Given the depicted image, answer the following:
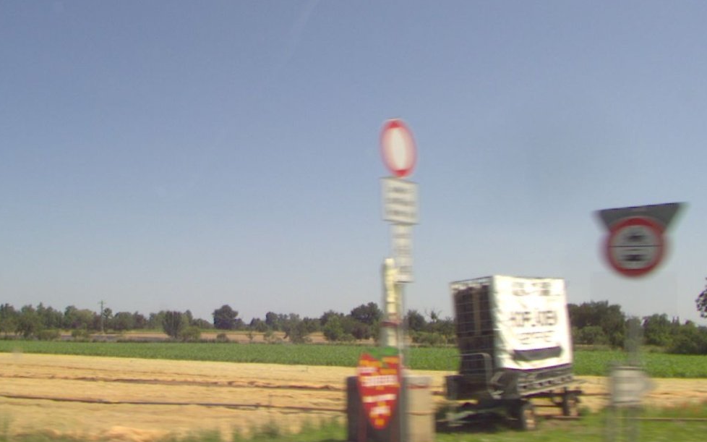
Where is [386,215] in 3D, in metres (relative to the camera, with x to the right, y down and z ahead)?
(0.30, -0.04, 6.93)

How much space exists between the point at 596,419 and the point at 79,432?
10.5 meters

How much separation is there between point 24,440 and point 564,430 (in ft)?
32.9

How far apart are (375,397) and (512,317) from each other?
5611 mm

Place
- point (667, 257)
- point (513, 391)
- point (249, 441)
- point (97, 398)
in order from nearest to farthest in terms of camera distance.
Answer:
point (667, 257) < point (249, 441) < point (513, 391) < point (97, 398)

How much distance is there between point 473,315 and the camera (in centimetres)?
1515

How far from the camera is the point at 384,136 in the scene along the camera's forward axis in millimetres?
7455

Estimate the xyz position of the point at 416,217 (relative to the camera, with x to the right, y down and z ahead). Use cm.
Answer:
(64, -3, 768)

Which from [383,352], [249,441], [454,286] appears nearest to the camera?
[383,352]

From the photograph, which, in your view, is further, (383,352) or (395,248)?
(383,352)

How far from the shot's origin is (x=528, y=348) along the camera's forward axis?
15.5 metres

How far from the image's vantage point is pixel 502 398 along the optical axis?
1441 cm

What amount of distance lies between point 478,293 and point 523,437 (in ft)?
10.0

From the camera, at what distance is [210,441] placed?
1139 cm

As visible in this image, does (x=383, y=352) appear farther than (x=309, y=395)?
No

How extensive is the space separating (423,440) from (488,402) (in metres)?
3.70

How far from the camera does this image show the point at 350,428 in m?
11.7

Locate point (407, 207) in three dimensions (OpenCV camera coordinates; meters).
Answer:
(0.54, -0.12, 7.60)

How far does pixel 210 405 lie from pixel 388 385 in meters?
10.9

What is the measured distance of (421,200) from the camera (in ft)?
25.1

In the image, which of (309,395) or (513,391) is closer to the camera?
(513,391)

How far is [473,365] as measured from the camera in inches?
591

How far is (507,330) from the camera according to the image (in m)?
14.9
